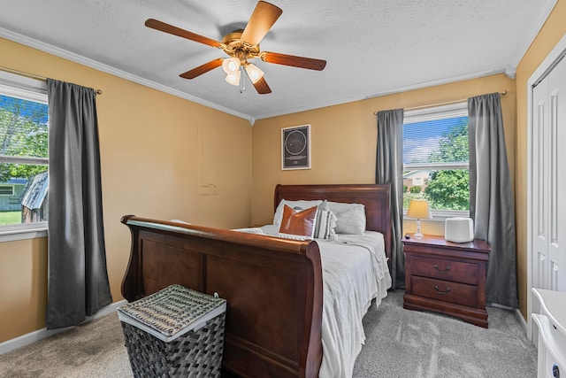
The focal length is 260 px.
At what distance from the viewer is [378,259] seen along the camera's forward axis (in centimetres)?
255

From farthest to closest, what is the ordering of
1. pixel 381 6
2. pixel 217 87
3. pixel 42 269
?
pixel 217 87, pixel 42 269, pixel 381 6

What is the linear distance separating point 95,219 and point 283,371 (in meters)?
2.17

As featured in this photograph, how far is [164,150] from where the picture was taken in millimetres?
3172

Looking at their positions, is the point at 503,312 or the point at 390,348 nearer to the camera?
the point at 390,348

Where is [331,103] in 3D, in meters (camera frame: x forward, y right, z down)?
(3.70, 0.69, -1.22)

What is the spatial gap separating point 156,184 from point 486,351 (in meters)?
3.51

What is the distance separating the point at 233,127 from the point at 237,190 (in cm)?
101

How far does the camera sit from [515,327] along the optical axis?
7.57ft

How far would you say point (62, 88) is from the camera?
90.3 inches

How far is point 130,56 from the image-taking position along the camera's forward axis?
2.43 m

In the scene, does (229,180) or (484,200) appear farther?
(229,180)

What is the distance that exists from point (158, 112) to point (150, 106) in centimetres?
11

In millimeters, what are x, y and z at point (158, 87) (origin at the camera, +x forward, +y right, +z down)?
(3098, -1484, -1215)

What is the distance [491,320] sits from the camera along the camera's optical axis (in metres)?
2.43

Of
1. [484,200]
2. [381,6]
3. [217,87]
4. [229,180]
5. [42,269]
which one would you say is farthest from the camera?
[229,180]

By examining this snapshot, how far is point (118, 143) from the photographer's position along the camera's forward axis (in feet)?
8.97

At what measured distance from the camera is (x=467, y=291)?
8.04 ft

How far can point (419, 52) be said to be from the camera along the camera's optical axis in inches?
93.6

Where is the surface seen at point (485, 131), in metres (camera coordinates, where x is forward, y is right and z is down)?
(2.68, 2.10, -0.59)

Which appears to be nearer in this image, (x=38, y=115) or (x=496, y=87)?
(x=38, y=115)

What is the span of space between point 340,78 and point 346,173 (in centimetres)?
127

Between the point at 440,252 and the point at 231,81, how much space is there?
2.52 metres
